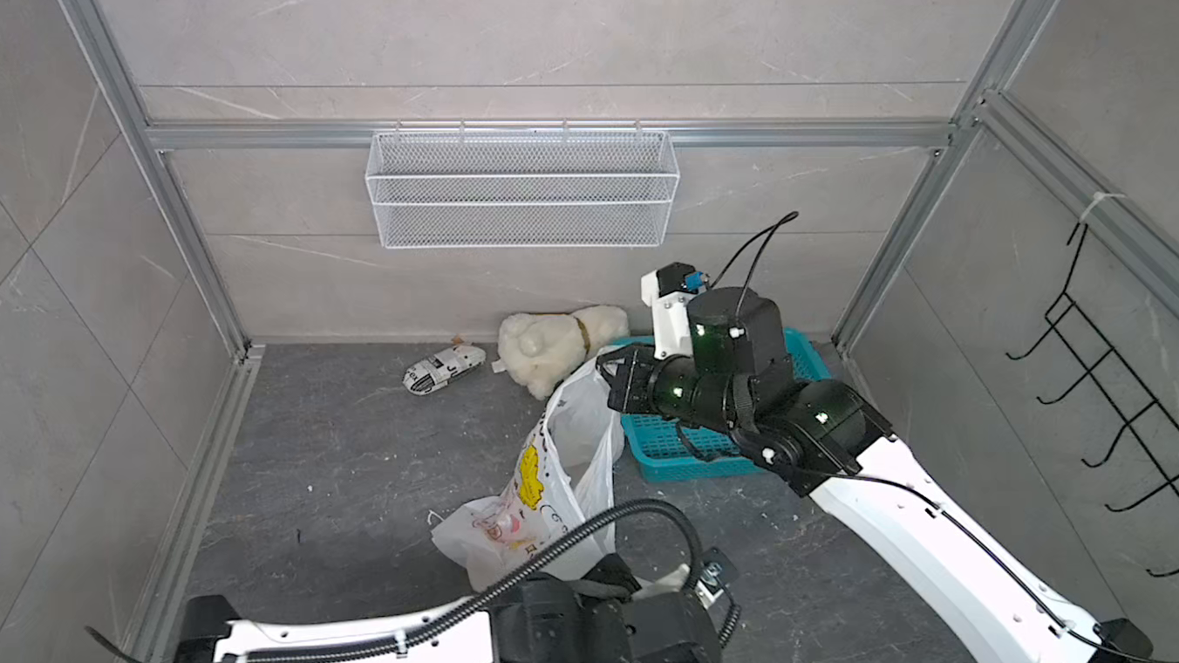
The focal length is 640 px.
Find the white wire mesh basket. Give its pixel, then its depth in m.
(619, 195), 0.903 m
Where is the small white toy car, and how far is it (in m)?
(433, 372), 1.137 m
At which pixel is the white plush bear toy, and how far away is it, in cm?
(538, 351), 106.4 cm
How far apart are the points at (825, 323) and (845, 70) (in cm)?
50.9
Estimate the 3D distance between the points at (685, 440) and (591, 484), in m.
0.203
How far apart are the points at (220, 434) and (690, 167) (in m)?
0.918
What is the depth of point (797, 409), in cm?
48.3
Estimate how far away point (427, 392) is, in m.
1.133
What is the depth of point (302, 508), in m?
1.003
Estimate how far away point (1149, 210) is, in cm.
67.9
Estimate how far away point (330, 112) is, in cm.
93.0
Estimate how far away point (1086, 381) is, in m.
0.753
